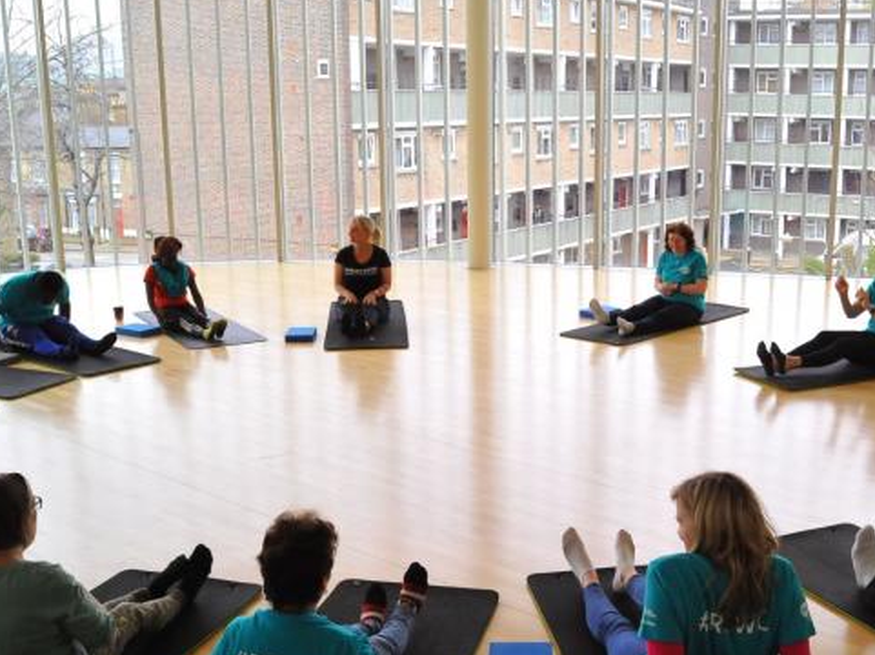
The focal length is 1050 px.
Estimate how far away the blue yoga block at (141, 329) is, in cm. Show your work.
Edges: (115, 328), (162, 332)
True size ≈ 32.6 cm
Size in pixels = √((162 − 115)² + (332 − 328)²) = 47 px
Distance = focal length × true size ÷ size in pixels = 1050 × 32.6 ÷ 47 = 728.3 cm
